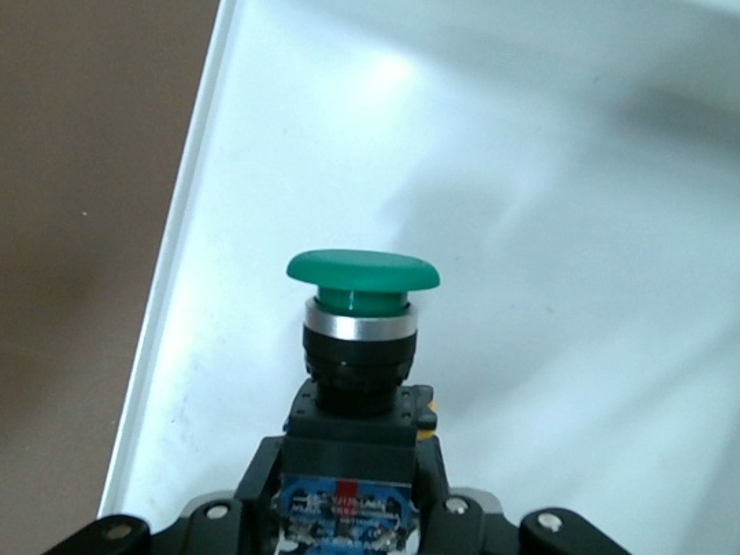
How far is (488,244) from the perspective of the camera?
25.0cm

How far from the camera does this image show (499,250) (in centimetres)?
25.0

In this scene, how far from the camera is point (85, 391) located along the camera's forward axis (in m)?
0.28

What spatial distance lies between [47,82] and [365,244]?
173mm

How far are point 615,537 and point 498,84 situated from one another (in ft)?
0.76

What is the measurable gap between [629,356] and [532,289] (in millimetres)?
58

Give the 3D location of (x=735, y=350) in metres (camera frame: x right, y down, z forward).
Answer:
(0.175, 0.035, 0.248)

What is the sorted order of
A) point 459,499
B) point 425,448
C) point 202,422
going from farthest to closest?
point 202,422 → point 425,448 → point 459,499

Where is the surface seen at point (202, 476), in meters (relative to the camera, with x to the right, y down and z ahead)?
(-0.088, 0.104, 0.281)

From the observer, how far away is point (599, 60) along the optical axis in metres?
0.23

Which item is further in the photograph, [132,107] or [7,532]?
[7,532]

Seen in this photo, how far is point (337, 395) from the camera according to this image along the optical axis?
0.448ft

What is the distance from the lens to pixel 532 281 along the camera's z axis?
251mm

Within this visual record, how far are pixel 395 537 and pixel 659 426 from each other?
0.607 ft

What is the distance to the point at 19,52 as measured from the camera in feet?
0.84

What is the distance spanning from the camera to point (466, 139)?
24.7 cm

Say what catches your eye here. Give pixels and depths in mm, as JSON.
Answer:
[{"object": "button", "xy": [358, 391], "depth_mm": 135}]

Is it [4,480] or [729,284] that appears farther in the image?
[4,480]
